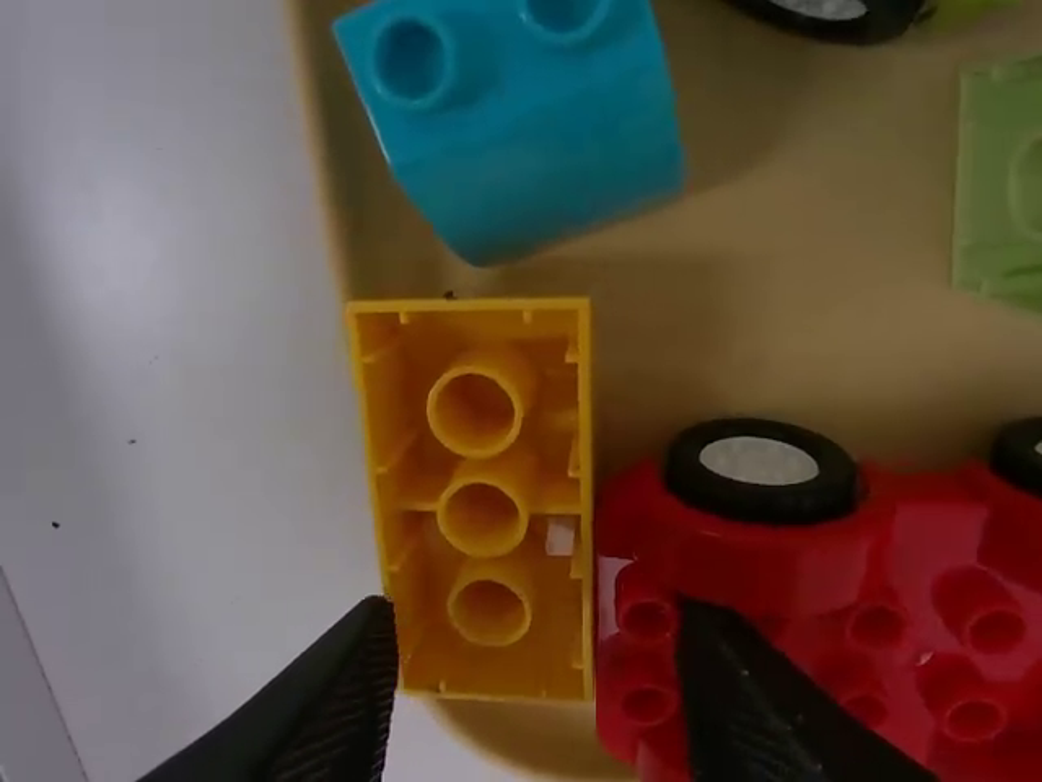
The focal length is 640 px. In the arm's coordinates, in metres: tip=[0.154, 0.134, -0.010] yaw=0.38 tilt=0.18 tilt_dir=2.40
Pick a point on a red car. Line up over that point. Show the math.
Red car: pixel (847, 562)
Going straight down, the gripper lands at: (538, 627)
Error right in the image ≈ 0.039 m
Error up in the image ≈ 0.018 m
Image right, in the arm's axes = (cos(yaw), sin(yaw)) = (cos(0.38), sin(0.38)) = (0.929, 0.371)
Image up, in the arm's axes = (-sin(yaw), cos(yaw)) = (-0.371, 0.929)
Move = error right * image right + error up * image up = 0.039 * (0.929, 0.371) + 0.018 * (-0.371, 0.929) = (0.030, 0.031) m
New position = tip + move = (0.154, 0.134) + (0.030, 0.031) = (0.184, 0.165) m
Length of the move = sqrt(0.030^2 + 0.031^2) = 0.043 m
Lined up before moving (within 0.02 m)? 0.043 >= 0.02, so no
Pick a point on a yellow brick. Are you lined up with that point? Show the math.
Yellow brick: pixel (485, 409)
Going straight down, the gripper lands at: (538, 627)
Error right in the image ≈ -0.007 m
Error up in the image ≈ 0.033 m
Image right, in the arm's axes = (cos(yaw), sin(yaw)) = (cos(0.38), sin(0.38)) = (0.929, 0.371)
Image up, in the arm's axes = (-sin(yaw), cos(yaw)) = (-0.371, 0.929)
Move = error right * image right + error up * image up = -0.007 * (0.929, 0.371) + 0.033 * (-0.371, 0.929) = (-0.019, 0.028) m
New position = tip + move = (0.154, 0.134) + (-0.019, 0.028) = (0.135, 0.162) m
Length of the move = sqrt((-0.019)^2 + 0.028^2) = 0.034 m
Lined up (within 0.02 m)? 0.034 >= 0.02, so no
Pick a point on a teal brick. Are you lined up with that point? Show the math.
Teal brick: pixel (529, 123)
Going straight down, the gripper lands at: (538, 627)
Error right in the image ≈ 0.001 m
Error up in the image ≈ 0.069 m
Image right, in the arm's axes = (cos(yaw), sin(yaw)) = (cos(0.38), sin(0.38)) = (0.929, 0.371)
Image up, in the arm's axes = (-sin(yaw), cos(yaw)) = (-0.371, 0.929)
Move = error right * image right + error up * image up = 0.001 * (0.929, 0.371) + 0.069 * (-0.371, 0.929) = (-0.025, 0.064) m
New position = tip + move = (0.154, 0.134) + (-0.025, 0.064) = (0.129, 0.198) m
Length of the move = sqrt((-0.025)^2 + 0.064^2) = 0.069 m
Lined up (within 0.02 m)? 0.069 >= 0.02, so no
